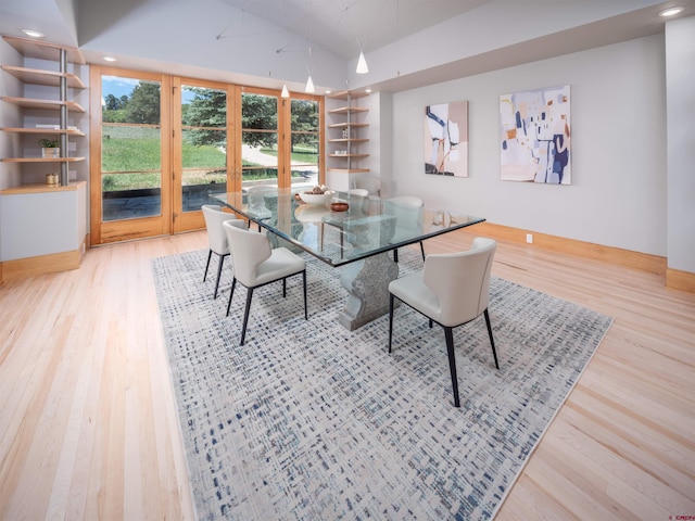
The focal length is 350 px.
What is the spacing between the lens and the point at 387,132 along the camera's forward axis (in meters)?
6.46

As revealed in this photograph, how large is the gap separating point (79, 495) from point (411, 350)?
5.70ft

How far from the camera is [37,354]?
2176 millimetres

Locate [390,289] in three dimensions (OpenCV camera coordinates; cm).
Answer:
(27, 18, 215)

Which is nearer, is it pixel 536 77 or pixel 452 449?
pixel 452 449

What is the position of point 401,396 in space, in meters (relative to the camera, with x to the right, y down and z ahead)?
(0.28, 0.72, 1.82)

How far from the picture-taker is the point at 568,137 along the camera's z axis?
4.15 metres

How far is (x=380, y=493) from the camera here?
1.30m

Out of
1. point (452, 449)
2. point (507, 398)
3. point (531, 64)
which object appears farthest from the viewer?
point (531, 64)

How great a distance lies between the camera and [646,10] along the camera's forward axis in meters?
2.86

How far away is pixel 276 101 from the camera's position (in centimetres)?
611

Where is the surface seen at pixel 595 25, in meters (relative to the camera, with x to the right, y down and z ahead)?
(2.28, -2.16, 3.18)

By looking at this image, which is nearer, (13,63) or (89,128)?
(13,63)

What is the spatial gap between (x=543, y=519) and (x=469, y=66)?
195 inches

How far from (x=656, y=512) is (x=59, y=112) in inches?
237

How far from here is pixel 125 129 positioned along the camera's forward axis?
4.77m

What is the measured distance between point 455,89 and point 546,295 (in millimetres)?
3700

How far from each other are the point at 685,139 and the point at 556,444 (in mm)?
3157

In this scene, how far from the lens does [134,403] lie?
177 cm

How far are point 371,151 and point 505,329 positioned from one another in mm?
4894

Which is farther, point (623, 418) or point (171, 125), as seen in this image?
point (171, 125)

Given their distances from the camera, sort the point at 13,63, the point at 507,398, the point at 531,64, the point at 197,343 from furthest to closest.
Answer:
the point at 531,64
the point at 13,63
the point at 197,343
the point at 507,398

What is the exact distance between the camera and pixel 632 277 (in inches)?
141
